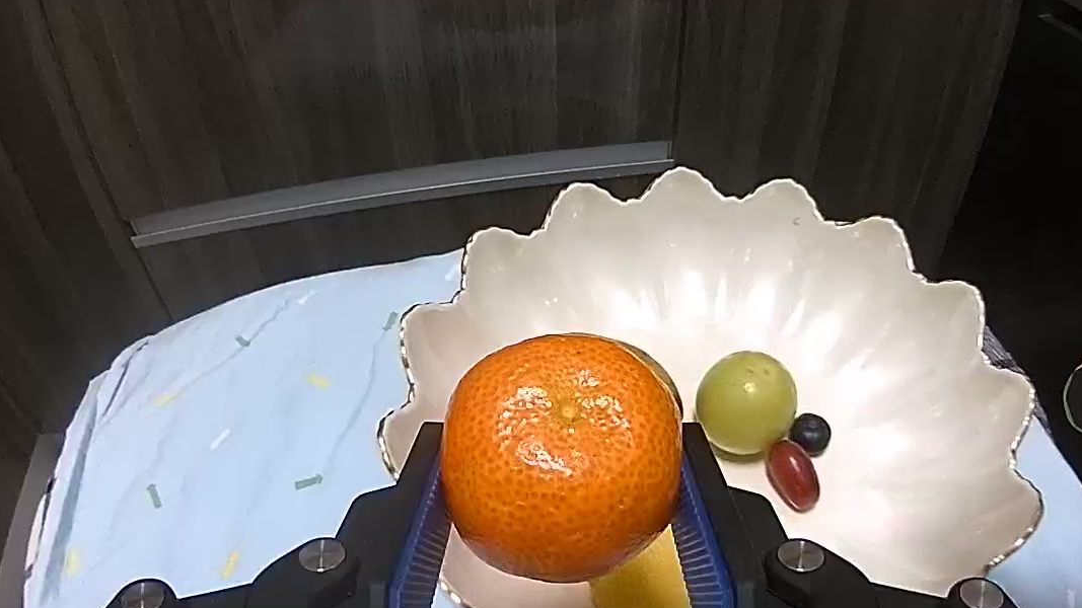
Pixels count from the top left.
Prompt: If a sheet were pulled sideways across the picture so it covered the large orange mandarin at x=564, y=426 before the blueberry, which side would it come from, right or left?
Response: Left

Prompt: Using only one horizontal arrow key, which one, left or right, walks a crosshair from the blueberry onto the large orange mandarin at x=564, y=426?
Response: Left

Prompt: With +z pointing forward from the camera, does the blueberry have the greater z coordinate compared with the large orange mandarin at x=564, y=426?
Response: Yes

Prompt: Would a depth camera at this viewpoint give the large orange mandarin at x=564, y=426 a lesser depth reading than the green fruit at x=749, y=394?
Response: Yes

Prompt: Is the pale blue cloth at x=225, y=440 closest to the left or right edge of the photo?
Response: Left

